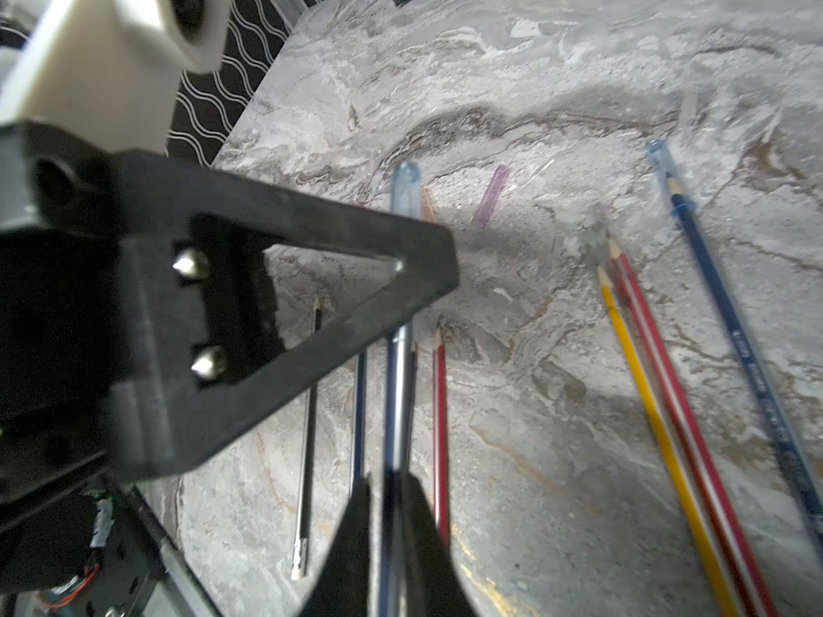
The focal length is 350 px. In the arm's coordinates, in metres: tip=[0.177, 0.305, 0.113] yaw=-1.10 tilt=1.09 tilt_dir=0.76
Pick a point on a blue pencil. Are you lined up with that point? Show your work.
Blue pencil: pixel (798, 481)
Going straight down, the gripper lands at: (491, 514)
Offset right in the image ≈ 0.115 m
Offset up in the image ≈ 0.009 m
Image right, in the arm's axes = (cos(yaw), sin(yaw)) = (cos(-1.10), sin(-1.10)) = (0.454, -0.891)
Image up, in the arm's axes = (-sin(yaw), cos(yaw)) = (0.891, 0.454)
Move = offset right · image right + offset up · image up = 0.115 · (0.454, -0.891) + 0.009 · (0.891, 0.454) = (0.060, -0.098) m
Target = tip + move = (0.177, 0.305) + (0.060, -0.098) = (0.237, 0.207) m
Distance to move = √(0.060² + (-0.098)²) = 0.115 m
Lined up (within 0.02 m)? 0.115 ≥ 0.02, so no
